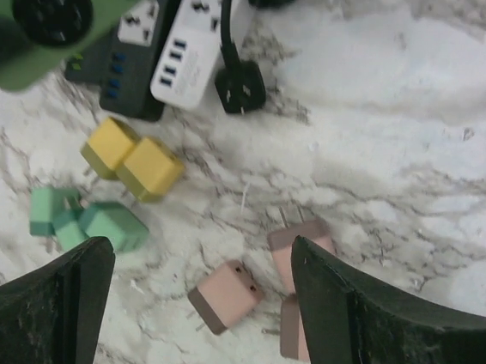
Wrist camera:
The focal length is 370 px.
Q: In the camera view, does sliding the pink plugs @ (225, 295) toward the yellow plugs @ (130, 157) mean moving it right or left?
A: Left
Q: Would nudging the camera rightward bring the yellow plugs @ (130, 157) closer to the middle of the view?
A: No
